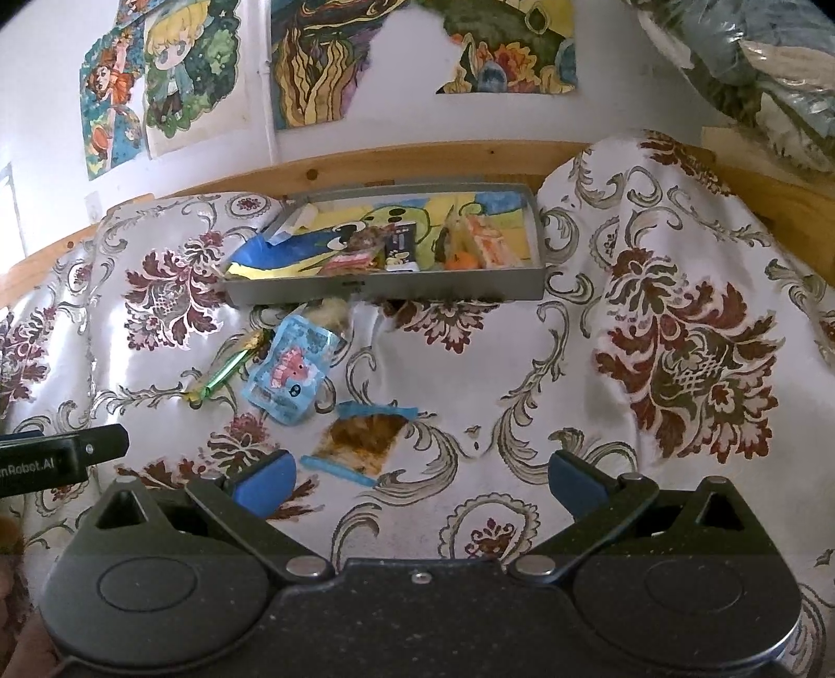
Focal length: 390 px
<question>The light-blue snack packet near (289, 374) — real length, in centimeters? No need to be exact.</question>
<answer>about 9 centimeters</answer>
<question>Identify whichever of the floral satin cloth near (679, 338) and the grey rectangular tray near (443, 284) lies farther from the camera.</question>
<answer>the grey rectangular tray</answer>
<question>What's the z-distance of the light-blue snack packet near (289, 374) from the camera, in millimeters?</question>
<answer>about 326 millimeters</answer>
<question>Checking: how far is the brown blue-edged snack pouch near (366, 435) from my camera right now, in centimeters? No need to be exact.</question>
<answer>about 30 centimeters</answer>
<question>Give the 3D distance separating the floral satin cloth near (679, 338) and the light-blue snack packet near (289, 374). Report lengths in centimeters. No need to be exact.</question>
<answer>about 31 centimeters</answer>
